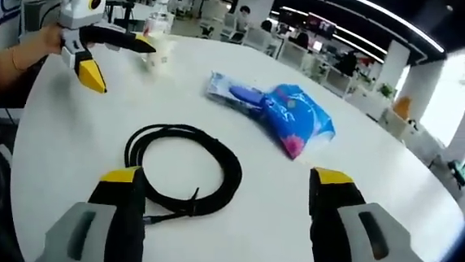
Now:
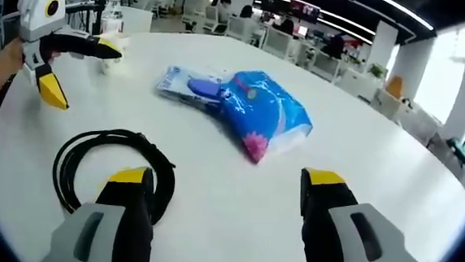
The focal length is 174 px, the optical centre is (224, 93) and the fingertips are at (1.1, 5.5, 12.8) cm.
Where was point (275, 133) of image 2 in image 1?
[311, 135]
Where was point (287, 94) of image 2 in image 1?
[318, 106]
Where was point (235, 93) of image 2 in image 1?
[277, 102]
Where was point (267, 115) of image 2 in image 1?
[305, 121]
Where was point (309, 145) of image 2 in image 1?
[331, 149]
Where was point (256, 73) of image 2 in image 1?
[295, 87]
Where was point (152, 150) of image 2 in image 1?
[216, 145]
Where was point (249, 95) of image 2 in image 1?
[289, 104]
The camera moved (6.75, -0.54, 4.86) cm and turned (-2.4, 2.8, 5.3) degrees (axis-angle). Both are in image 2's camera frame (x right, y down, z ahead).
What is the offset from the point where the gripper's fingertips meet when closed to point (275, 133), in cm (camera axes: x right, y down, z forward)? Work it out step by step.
In image 1: (311, 135)
Lens distortion: too large to triangulate
Depth by eye ≈ 20.6 cm
Right of the camera ≈ 6.3 cm
Down from the camera ≈ 4.9 cm
From the fingertips = (right, down, depth) - fingertips = (6.3, 4.9, 20.6) - (1.1, 5.5, 12.8) = (5.2, -0.6, 7.8) cm
Would the fingertips close on that exact spot? no
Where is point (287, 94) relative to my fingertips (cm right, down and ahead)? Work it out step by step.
In image 1: (318, 106)
Lens distortion: too large to triangulate
Depth by eye ≈ 24.8 cm
Right of the camera ≈ 9.4 cm
Down from the camera ≈ 0.1 cm
From the fingertips = (right, down, depth) - fingertips = (9.4, 0.1, 24.8) - (1.1, 5.5, 12.8) = (8.3, -5.4, 12.0) cm
Would the fingertips close on that exact spot? no
